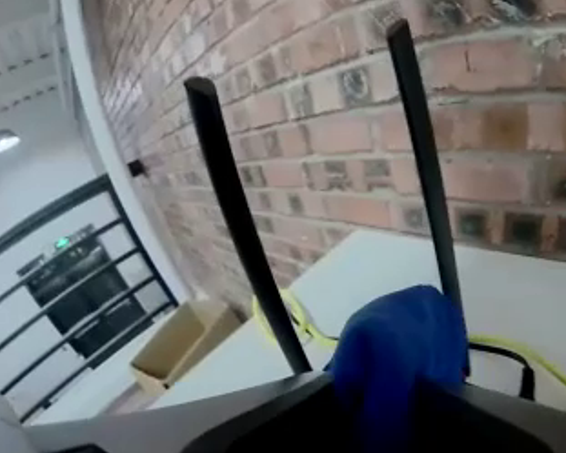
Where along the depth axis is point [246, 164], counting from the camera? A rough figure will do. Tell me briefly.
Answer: Somewhere near 0.63 meters.
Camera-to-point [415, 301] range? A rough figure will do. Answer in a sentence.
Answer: Point [415, 301] sits about 0.10 meters away.
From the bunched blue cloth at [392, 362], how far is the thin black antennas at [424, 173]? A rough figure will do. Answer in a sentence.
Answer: It's about 0.08 meters.
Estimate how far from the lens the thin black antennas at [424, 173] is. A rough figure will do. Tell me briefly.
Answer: Around 0.10 meters.
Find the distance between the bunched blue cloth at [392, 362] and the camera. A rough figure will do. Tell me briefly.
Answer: 0.08 meters or so.
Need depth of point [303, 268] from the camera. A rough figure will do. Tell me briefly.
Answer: Maybe 0.66 meters.
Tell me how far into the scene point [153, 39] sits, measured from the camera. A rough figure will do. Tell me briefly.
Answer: 0.76 meters from the camera.
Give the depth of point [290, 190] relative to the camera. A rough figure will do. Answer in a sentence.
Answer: The depth is 0.55 meters.
